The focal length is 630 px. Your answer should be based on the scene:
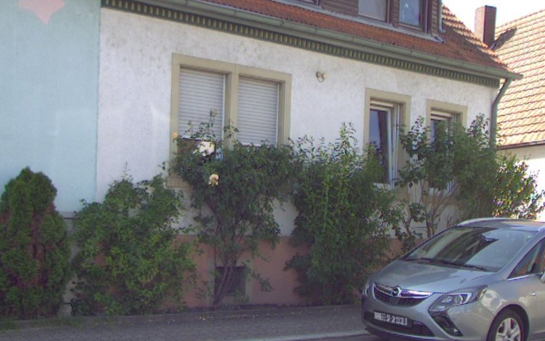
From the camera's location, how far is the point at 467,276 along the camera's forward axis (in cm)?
740

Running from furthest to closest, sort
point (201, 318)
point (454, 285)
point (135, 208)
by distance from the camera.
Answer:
point (135, 208), point (201, 318), point (454, 285)

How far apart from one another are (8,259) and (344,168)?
560 cm

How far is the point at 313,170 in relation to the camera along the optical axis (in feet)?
34.5

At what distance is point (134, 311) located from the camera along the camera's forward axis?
27.8 ft

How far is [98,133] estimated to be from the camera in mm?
9056

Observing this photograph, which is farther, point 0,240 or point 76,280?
point 76,280

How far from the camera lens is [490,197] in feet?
41.4

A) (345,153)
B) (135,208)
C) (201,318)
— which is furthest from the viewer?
(345,153)

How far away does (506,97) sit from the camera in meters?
19.7

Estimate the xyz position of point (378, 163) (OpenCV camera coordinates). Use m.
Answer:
(2.10, -0.12, 13.11)

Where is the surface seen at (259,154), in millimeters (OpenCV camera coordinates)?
(-219, -231, 9974)

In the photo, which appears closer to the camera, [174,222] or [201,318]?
[201,318]

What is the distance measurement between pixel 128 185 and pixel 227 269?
79.2 inches

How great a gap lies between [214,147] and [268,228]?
5.05 feet

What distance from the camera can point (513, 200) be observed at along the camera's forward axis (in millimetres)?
12651

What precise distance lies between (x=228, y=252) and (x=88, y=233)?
7.58ft

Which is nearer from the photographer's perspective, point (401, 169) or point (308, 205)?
point (308, 205)

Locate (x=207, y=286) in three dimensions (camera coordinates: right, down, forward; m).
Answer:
(-1.06, 1.79, 10.01)

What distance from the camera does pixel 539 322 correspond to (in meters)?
7.81

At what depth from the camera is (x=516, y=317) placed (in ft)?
25.0

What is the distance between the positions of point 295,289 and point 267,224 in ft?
4.42

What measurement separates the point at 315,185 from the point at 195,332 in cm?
384
